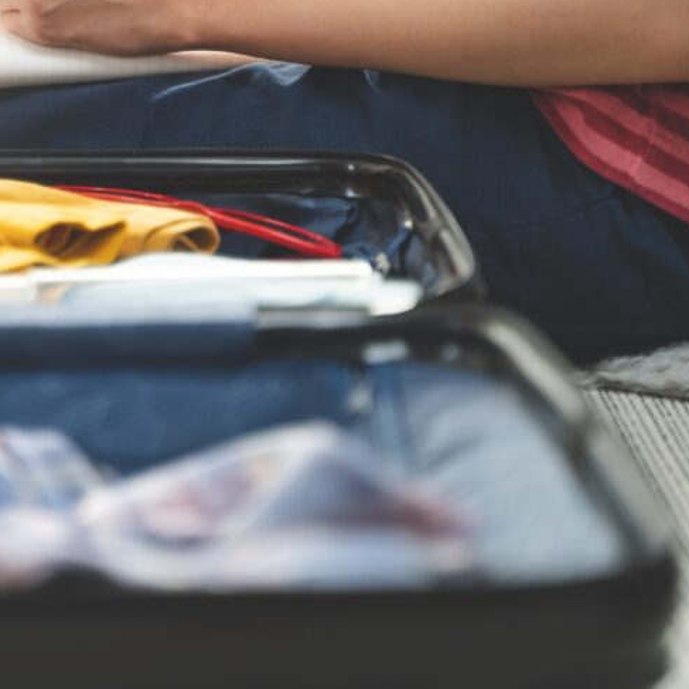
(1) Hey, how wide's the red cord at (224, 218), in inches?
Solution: 0.3 inches.
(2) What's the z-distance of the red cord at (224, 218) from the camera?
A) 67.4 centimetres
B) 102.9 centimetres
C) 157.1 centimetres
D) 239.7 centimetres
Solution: B
